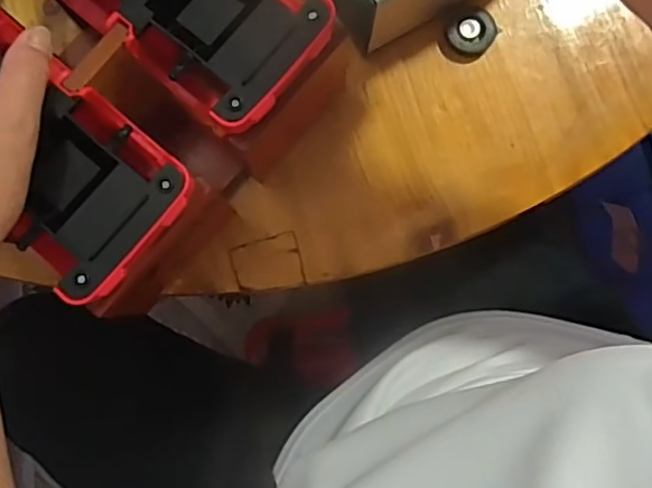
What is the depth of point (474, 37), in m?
0.402
